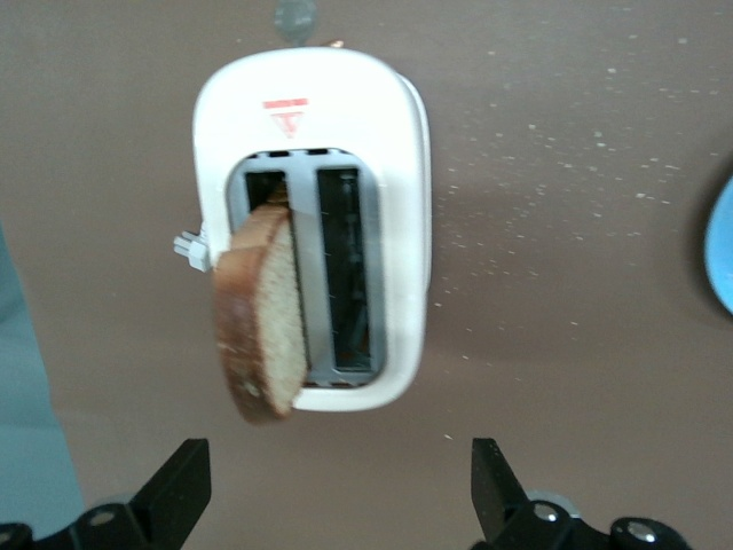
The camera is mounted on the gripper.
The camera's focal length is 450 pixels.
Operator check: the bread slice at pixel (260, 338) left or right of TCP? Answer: Left
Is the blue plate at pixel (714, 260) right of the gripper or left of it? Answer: Right
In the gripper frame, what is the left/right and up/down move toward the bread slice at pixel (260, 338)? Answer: Left by 3.9 cm, then up by 3.2 cm
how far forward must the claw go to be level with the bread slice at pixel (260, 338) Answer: 4.0 cm
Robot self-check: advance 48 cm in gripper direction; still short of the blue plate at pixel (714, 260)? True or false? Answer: False
